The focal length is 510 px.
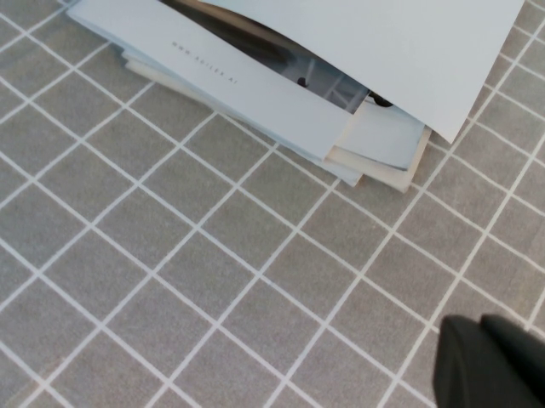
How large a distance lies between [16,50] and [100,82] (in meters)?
0.063

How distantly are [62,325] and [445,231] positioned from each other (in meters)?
0.237

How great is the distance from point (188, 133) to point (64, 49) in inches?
4.31

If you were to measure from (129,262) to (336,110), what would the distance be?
0.564 ft

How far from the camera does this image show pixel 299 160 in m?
0.347

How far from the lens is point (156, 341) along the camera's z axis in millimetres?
282

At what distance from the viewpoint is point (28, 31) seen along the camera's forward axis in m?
0.367

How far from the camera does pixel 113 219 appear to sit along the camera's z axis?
1.023 ft

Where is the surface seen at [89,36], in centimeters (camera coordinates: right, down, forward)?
(-12.9, -12.8, 37.2)

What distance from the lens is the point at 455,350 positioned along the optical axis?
0.330 ft

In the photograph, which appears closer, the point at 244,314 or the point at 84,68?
the point at 244,314

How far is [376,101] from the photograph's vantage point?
0.366 metres

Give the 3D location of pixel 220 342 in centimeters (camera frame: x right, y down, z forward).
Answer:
(-2.8, 7.0, 28.6)

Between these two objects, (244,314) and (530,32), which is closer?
(244,314)

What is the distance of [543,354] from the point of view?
9.6 centimetres

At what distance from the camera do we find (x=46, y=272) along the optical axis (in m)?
0.293

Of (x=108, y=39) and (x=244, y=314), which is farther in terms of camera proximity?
(x=108, y=39)

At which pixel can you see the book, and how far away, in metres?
[409,42], 0.377 metres
